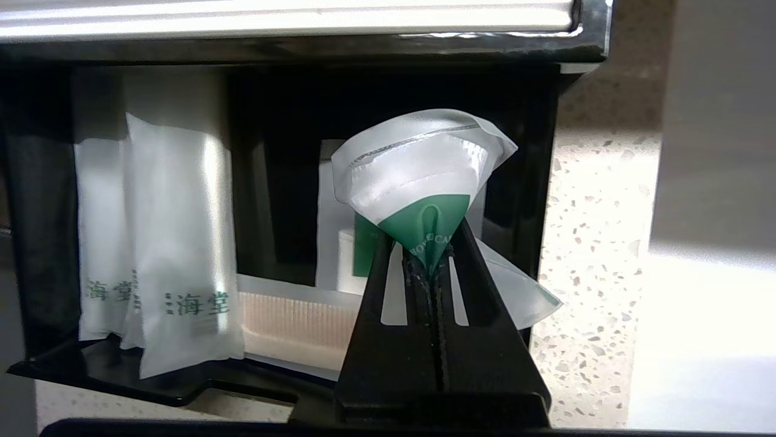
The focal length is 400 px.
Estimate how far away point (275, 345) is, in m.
0.167
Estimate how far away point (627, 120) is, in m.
0.151
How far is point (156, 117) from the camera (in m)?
0.147
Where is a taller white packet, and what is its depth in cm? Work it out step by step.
Pixel: (182, 165)
Edges: (133, 223), (232, 218)
Span in pixels = sqrt((232 - 133)^2 + (223 - 218)^2) = 99 px
Physical span: about 4.1 cm
Depth = focal length * physical span / span in pixels = 400 * 4.1 / 99 = 16.6 cm
